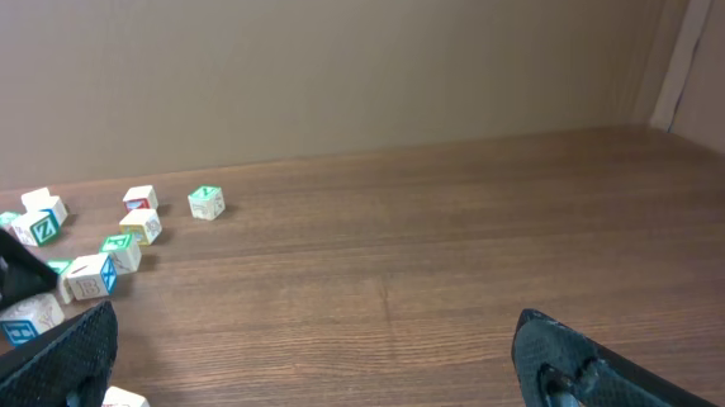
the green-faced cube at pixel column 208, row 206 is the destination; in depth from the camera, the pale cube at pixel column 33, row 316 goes farther
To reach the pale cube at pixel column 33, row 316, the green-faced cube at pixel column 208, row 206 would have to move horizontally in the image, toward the left.
